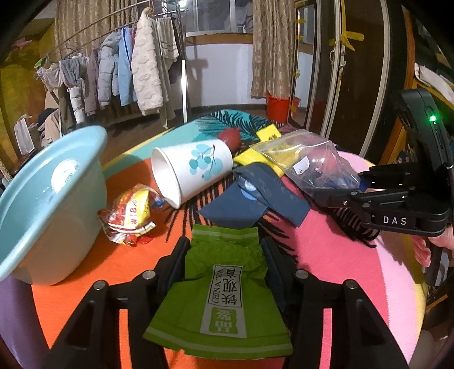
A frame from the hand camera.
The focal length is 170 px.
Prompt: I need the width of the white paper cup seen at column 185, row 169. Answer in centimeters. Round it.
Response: Approximately 6 cm.

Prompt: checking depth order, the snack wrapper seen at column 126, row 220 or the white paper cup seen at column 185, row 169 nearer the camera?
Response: The snack wrapper.

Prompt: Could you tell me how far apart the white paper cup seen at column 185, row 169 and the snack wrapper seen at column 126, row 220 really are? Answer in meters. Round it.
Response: Approximately 0.08 m.

